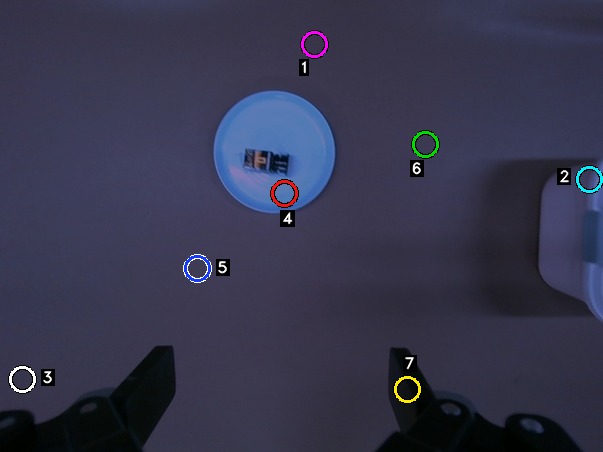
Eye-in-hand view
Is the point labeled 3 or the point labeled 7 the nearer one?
It's the point labeled 7.
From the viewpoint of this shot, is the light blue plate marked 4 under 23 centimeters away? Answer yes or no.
No
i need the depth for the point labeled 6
I'd estimate 58.3 centimeters.
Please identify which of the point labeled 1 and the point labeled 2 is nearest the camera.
Pretty sure it's the point labeled 2.
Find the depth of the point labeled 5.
Roughly 59.0 centimeters.
